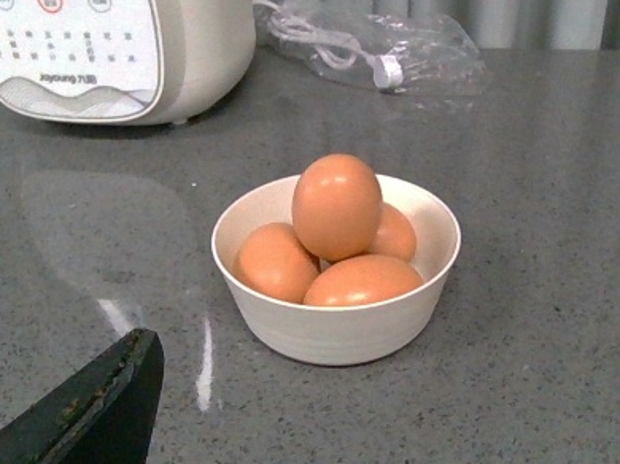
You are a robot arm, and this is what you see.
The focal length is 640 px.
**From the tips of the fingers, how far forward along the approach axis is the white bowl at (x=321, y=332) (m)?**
0.131 m along the approach axis.

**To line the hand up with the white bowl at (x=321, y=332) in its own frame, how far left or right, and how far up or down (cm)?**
Go 2.3 cm left and 11.3 cm down.

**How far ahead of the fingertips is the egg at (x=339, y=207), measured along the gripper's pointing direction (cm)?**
About 16.8 cm.

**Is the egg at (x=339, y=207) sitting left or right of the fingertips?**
The answer is left.

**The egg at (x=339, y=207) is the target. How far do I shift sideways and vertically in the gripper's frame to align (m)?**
Shift 0.016 m left and 0.073 m down.

